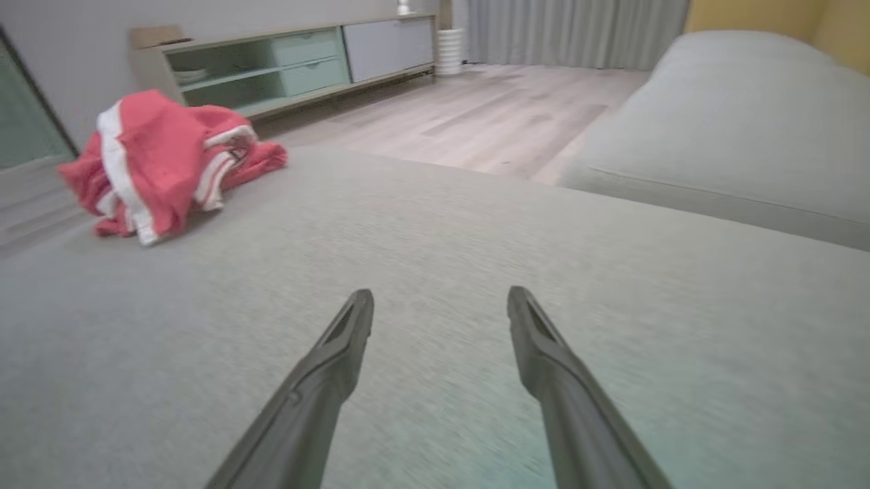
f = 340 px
Query: Find the distance between the garment and the camera. Measure in mm.
Result: Looking through the camera, the garment is about 296 millimeters away.
Query: Could you tell me whether the garment would fit into a gap 300 millimeters wide?
Result: Yes
